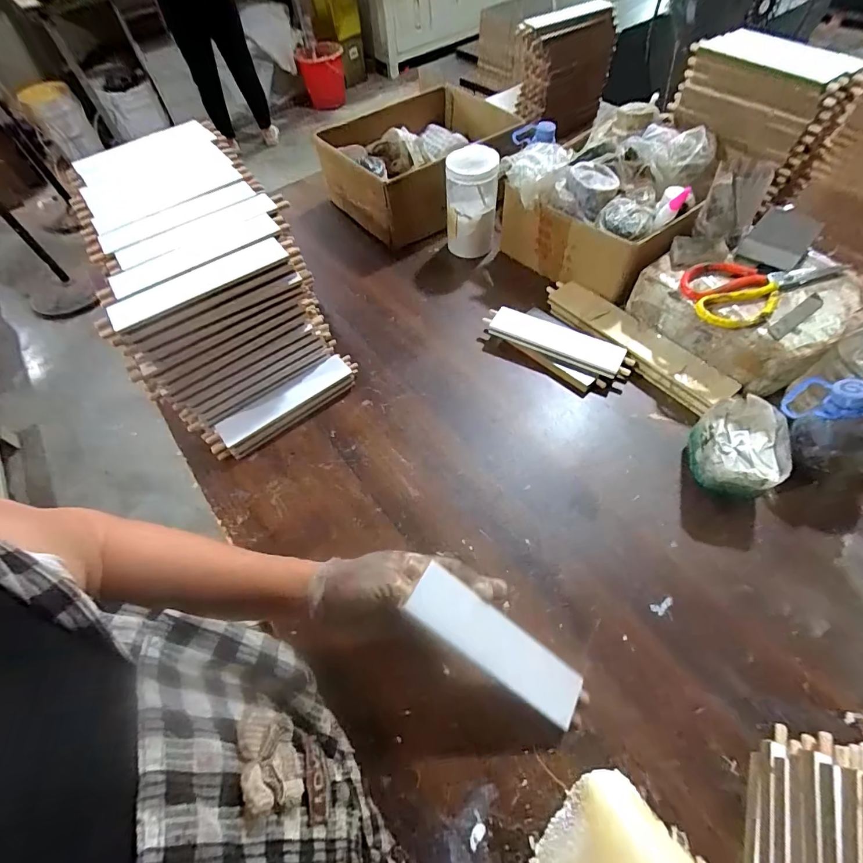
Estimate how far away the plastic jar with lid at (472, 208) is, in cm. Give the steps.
Endpoints: (472, 143), (472, 259)
Real span: about 19.8 cm
Apparent span = 259 - 143 = 116 px
Focal length: about 420 px
Depth = focal length * real span / apparent span = 420 * 19.8 / 116 = 71.7 cm
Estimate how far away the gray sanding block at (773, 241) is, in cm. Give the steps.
Endpoints: (796, 209), (758, 266)
Real span: about 8.9 cm
Apparent span = sqrt((796 - 758)^2 + (266 - 209)^2) = 69 px
Depth = focal length * real span / apparent span = 420 * 8.9 / 69 = 54.2 cm
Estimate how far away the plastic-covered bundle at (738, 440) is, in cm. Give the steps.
Endpoints: (685, 447), (791, 447)
Real span: about 12.3 cm
Apparent span = 791 - 685 = 106 px
Depth = focal length * real span / apparent span = 420 * 12.3 / 106 = 48.7 cm
